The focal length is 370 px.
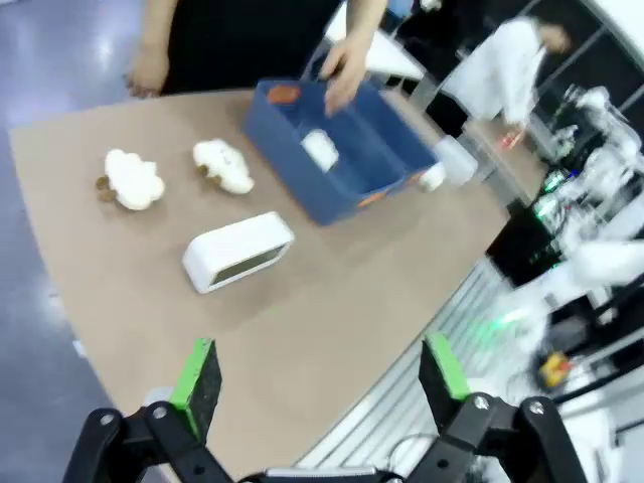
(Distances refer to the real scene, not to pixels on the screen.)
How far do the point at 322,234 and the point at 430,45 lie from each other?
311.6 cm

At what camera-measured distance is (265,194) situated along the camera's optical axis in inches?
23.01

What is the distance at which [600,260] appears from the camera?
2.378 feet

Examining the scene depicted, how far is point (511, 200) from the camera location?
6.618 feet

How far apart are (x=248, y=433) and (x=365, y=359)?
20.6cm

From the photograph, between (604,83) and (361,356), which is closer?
(361,356)

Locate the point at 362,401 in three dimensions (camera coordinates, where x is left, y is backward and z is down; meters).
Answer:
(-0.075, -0.621, 0.281)

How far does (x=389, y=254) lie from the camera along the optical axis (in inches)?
26.16

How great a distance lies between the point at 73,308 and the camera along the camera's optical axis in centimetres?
33.5

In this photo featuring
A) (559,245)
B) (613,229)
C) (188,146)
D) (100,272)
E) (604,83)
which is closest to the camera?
(100,272)

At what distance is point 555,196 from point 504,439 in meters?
2.173

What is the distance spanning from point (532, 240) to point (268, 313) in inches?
70.51

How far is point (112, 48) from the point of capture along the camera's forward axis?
1.672m

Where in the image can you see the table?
(303,323)

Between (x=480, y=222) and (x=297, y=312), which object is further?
(x=480, y=222)

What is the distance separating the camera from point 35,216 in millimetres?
353

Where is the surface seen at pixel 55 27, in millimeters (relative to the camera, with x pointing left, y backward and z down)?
(1632, -1503, -1347)

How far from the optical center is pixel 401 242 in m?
0.704
